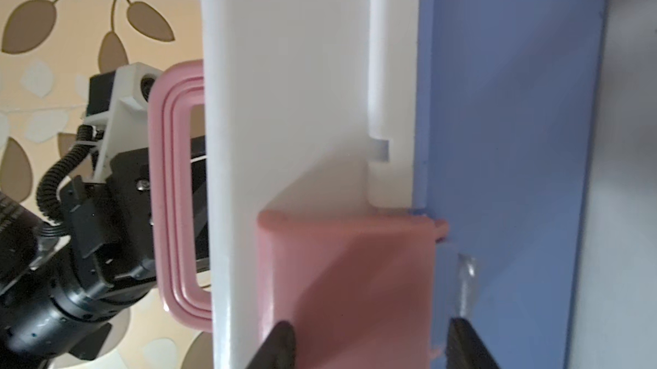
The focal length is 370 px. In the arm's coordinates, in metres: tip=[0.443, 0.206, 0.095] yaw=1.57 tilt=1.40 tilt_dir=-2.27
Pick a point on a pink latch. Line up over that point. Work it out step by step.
Pink latch: at (356, 299)
Spot straight below the gripper: (365, 339)
Error right in the image: about 0.000 m
Error up in the image: about 0.009 m
Image right, in the arm's axes = (cos(yaw), sin(yaw)) = (cos(1.57), sin(1.57)) = (0.001, 1.000)
Image up, in the arm's axes = (-sin(yaw), cos(yaw)) = (-1.000, 0.001)
Move = error right * image right + error up * image up = 0.000 * (0.001, 1.000) + 0.009 * (-1.000, 0.001) = (-0.009, 0.000) m
New position = tip + move = (0.443, 0.206) + (-0.009, 0.000) = (0.434, 0.206) m
Length of the move = sqrt((-0.009)^2 + 0.000^2) = 0.009 m
Lined up already (within 0.02 m)? 0.009 < 0.02, so yes
